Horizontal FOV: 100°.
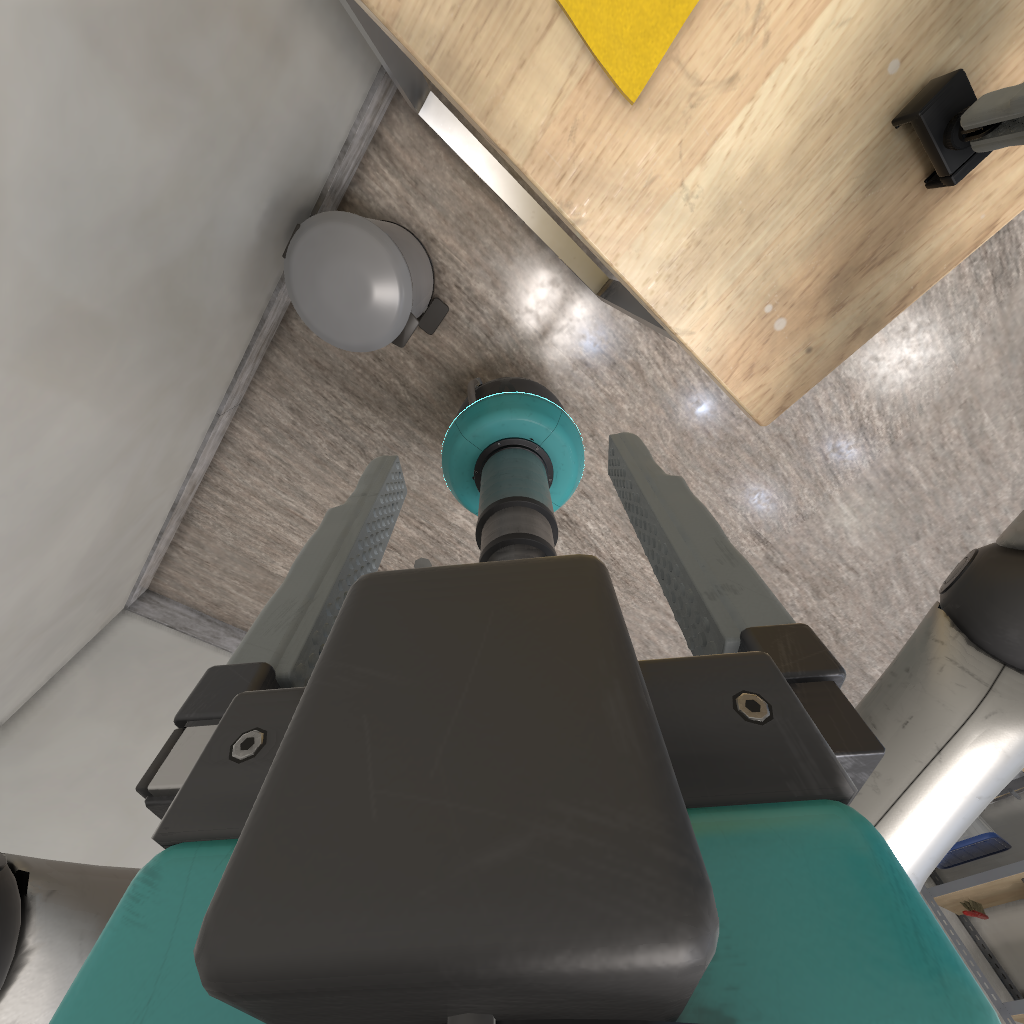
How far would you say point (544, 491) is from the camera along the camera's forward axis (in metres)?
0.855

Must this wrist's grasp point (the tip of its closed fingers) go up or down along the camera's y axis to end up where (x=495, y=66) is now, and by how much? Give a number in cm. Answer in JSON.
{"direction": "up", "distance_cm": 31.1}

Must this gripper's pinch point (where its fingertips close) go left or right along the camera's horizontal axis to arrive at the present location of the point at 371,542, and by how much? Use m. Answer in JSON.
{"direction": "left", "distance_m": 0.039}

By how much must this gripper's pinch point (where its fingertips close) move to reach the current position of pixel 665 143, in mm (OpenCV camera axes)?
(126, -276, 172)

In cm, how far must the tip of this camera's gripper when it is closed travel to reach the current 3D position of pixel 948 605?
33.2

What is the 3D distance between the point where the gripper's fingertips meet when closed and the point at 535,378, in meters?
1.205

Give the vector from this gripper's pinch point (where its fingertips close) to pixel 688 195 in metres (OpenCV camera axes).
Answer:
(0.152, -0.248, 0.190)

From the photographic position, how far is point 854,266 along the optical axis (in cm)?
38.8

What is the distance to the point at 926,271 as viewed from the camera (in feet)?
1.284

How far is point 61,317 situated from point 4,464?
245mm

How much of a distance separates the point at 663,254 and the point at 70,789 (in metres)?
1.962

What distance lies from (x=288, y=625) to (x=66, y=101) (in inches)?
24.51

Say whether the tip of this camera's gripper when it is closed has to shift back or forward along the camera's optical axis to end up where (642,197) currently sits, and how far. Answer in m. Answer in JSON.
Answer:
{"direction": "forward", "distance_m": 0.190}

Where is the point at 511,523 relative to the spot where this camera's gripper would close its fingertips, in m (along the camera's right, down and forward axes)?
(0.002, 0.039, 0.564)

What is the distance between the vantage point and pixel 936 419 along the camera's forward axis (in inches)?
55.24

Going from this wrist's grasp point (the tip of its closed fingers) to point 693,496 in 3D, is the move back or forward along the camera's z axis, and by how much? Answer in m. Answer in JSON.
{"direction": "back", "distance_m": 0.049}

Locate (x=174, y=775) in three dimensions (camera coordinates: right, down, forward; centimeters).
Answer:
(-5.0, 3.9, 6.3)

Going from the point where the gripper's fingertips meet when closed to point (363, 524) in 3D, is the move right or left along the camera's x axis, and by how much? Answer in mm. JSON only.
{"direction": "left", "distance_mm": 40}

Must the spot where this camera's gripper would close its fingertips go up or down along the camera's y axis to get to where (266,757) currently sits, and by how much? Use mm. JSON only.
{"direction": "down", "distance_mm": 51}

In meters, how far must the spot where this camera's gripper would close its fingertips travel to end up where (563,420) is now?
0.862
